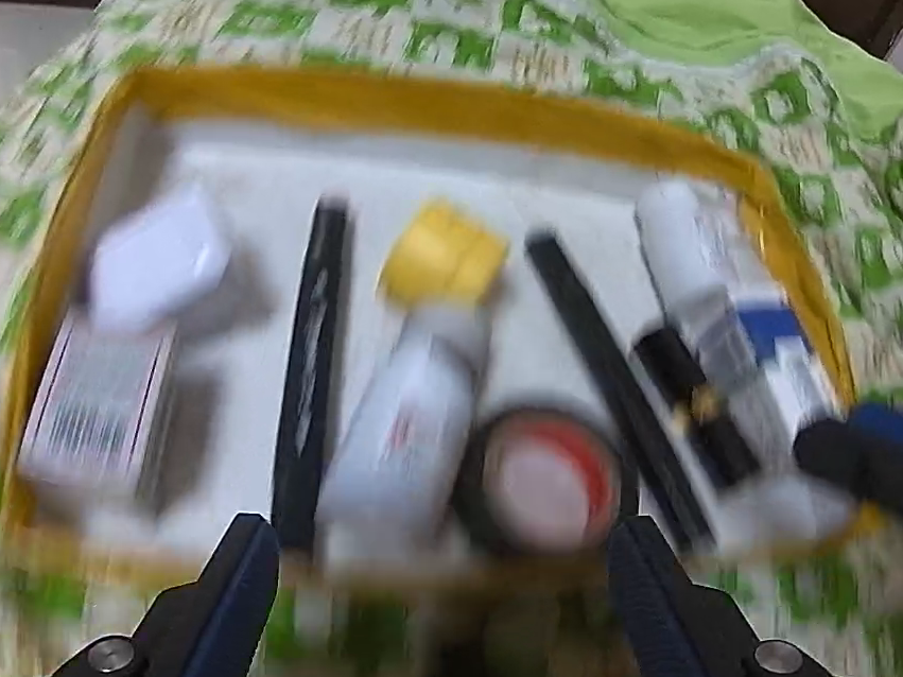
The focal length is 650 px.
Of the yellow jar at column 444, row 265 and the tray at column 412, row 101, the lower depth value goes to the yellow jar.
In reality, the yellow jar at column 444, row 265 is 3.6 centimetres wide.
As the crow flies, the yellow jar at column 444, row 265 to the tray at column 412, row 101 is 8.7 centimetres.
